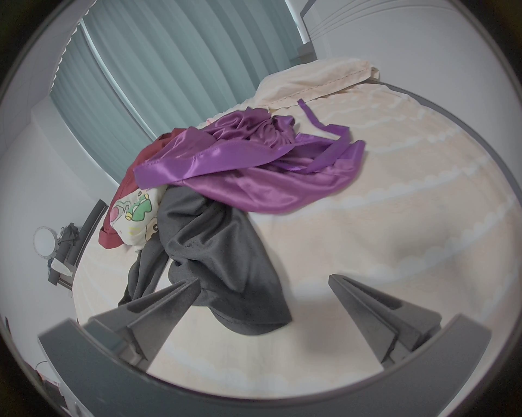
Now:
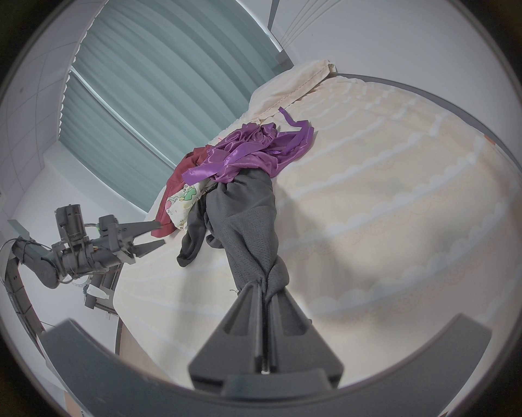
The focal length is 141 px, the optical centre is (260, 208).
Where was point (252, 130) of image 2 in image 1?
[261, 119]
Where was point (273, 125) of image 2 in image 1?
[292, 119]
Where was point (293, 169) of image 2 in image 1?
[330, 214]
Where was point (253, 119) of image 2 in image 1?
[261, 105]
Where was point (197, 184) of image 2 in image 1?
[154, 192]
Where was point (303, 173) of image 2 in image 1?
[350, 233]
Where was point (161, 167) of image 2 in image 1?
[144, 142]
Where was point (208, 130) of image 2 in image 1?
[203, 111]
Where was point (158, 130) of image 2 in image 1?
[149, 101]
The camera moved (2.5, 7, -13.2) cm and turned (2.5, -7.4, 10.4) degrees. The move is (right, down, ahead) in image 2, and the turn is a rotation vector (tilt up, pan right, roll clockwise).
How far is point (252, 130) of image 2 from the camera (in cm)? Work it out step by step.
Same point in image 1: (261, 119)
Lens distortion: too large to triangulate
Estimated depth: about 34.6 cm
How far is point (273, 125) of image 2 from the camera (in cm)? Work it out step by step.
Same point in image 1: (292, 119)
Lens distortion: too large to triangulate
Estimated depth: about 38.1 cm
